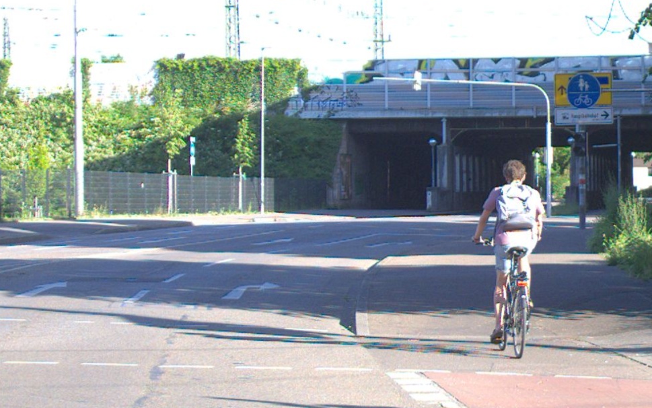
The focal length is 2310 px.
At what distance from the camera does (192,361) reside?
2046cm

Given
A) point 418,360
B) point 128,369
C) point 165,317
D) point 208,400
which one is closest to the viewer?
point 208,400

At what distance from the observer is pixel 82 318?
26965 mm

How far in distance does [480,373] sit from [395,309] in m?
8.66

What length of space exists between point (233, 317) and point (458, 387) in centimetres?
958

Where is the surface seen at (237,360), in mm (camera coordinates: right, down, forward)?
(-791, 1394, 20696)

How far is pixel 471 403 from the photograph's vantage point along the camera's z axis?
55.4 feet

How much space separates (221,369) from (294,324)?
694 cm

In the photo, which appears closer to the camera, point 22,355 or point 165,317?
point 22,355

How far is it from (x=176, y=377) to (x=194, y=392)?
1.38 meters

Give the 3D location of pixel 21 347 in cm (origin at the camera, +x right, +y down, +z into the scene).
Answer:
(-288, 135, 2202)

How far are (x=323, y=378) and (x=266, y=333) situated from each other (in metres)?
5.93

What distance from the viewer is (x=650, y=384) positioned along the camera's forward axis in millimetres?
18900

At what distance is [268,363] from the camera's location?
20483mm

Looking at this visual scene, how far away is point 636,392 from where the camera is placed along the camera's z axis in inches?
713

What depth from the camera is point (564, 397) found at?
57.7 feet

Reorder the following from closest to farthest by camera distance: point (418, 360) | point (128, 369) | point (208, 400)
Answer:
point (208, 400) → point (128, 369) → point (418, 360)

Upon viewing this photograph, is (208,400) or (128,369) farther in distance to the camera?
(128,369)

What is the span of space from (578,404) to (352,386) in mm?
2205

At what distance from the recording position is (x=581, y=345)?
23583 millimetres

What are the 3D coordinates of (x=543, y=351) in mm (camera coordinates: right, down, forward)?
(2061, 1388, 21831)

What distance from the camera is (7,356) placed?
2096 cm

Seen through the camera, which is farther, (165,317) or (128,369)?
(165,317)
